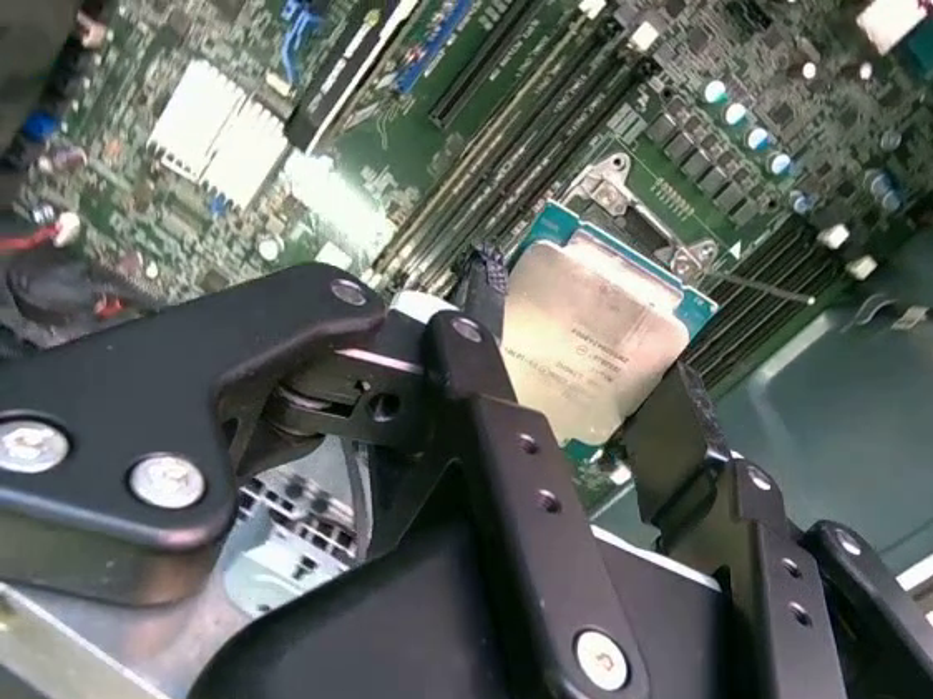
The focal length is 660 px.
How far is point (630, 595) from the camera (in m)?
0.086
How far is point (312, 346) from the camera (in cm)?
9.6
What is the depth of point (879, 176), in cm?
27.3
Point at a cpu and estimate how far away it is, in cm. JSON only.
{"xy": [591, 337], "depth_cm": 14.8}
